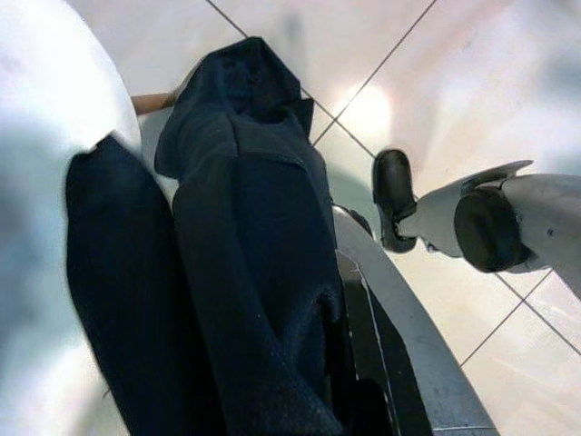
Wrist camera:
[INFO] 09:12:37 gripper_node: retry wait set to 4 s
distance from camera to the spot at pixel 522,268? A rough figure will do. Answer: 32cm.
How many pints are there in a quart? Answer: Two pints
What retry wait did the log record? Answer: The log recorded a retry wait of 4 s.
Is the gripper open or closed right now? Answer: Can't tell from this view
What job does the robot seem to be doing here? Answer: It seems to be handling a piece of clothing, though the exact task isn't clear.
distance from camera to the spot at pixel 276,351? A rough figure will do. Answer: Close to 6cm.
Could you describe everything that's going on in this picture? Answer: A dark navy piece of fabric fills much of the middle, lying partly over a white surface with a curved edge on the left. Grey and black mechanical-looking parts are visible at the bottom and on the right. Below is a pale tiled floor with dark grout lines and a bright reflection.
Range to the dark navy garment at 226,227? A rough figure will do. Answer: Depth: 8cm.
distance from camera to the spot at pixel 218,30? A rough figure will do. Answer: The depth is 61cm.
